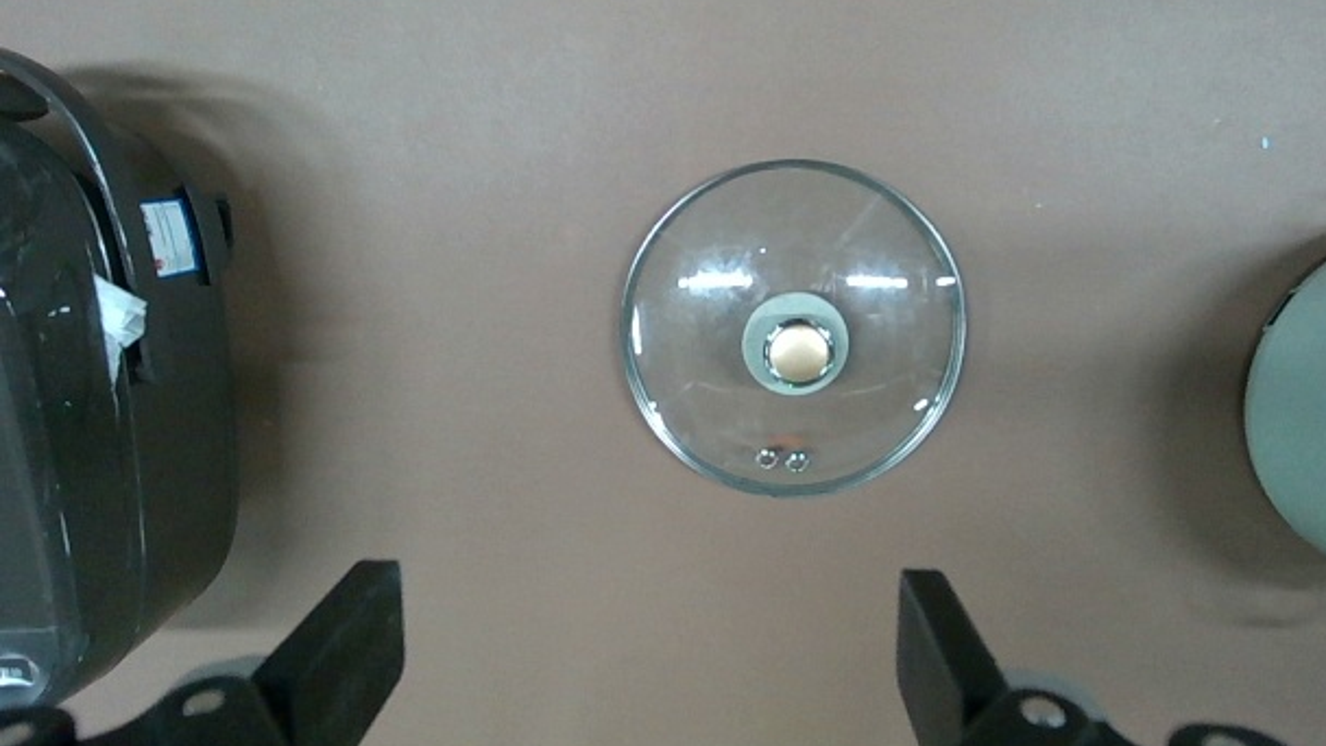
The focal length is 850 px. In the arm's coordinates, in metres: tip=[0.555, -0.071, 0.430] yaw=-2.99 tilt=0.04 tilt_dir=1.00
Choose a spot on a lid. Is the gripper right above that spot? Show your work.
Lid: at (792, 313)
Spot straight below the gripper: (709, 309)
Offset right in the image ≈ 0.055 m
Offset up in the image ≈ 0.003 m
Image right, in the arm's axes = (cos(yaw), sin(yaw)) = (cos(-2.99), sin(-2.99)) = (-0.989, -0.151)
Image up, in the arm's axes = (-sin(yaw), cos(yaw)) = (0.151, -0.989)
Move = offset right * image right + offset up * image up = 0.055 * (-0.989, -0.151) + 0.003 * (0.151, -0.989) = (-0.054, -0.011) m
New position = tip + move = (0.555, -0.071) + (-0.054, -0.011) = (0.501, -0.082) m
Distance to move = sqrt((-0.054)^2 + (-0.011)^2) = 0.055 m
Lined up (within 0.02 m)? 0.055 >= 0.02, so no
